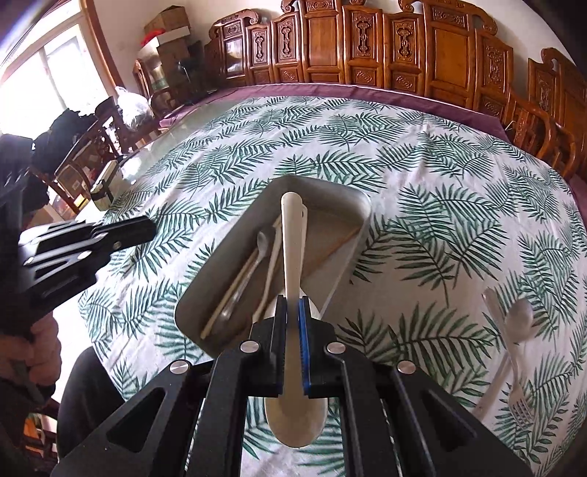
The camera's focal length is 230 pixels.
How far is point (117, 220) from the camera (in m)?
0.394
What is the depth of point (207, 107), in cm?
75.1
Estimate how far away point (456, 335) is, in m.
0.168
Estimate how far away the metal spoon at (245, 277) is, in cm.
26.9
